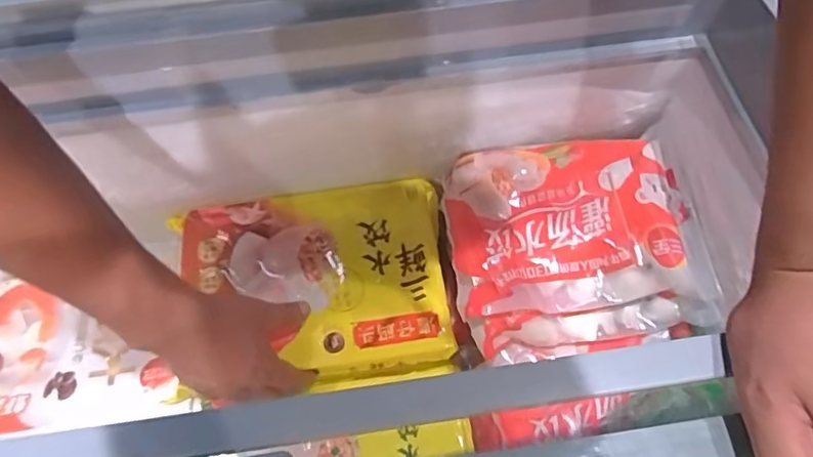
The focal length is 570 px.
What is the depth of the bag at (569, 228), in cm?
56.3
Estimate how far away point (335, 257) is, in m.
0.593
